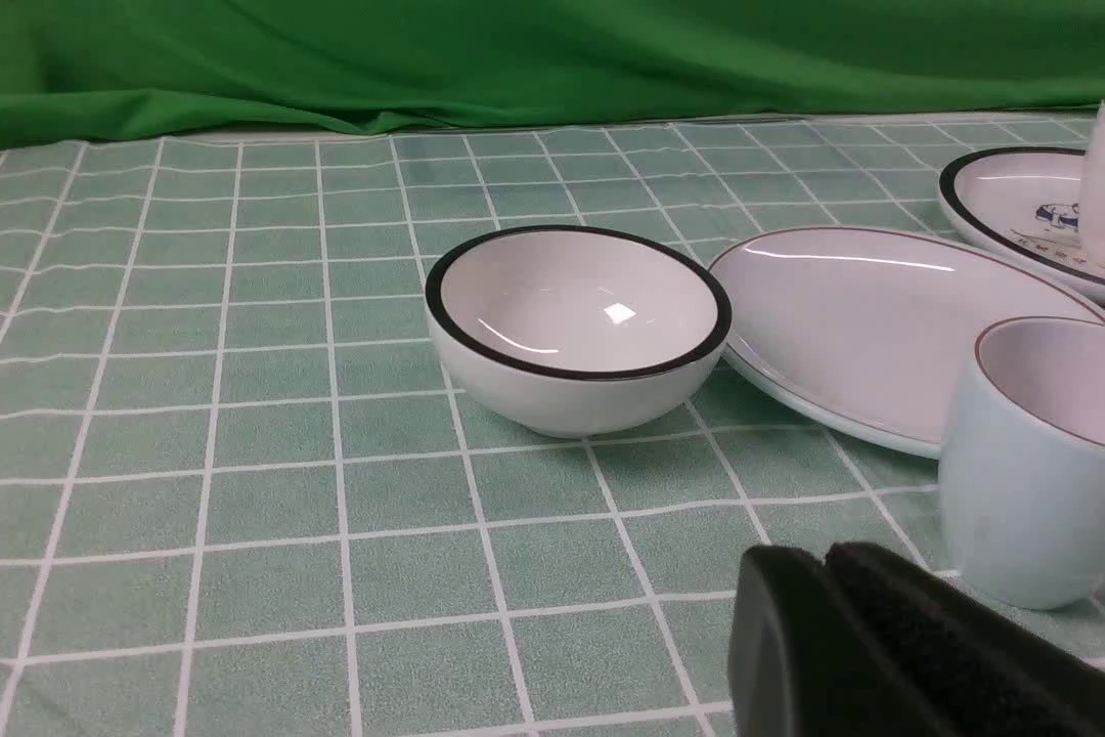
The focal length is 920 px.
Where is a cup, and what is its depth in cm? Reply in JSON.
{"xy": [1024, 462], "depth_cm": 25.6}
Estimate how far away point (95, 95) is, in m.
0.564
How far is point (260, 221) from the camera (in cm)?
49.9
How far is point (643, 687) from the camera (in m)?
0.264
